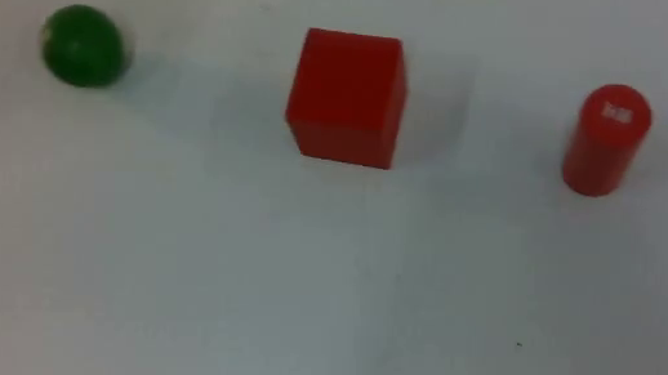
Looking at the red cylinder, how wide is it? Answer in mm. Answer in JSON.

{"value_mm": 29}

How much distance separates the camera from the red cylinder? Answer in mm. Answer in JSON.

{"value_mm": 337}

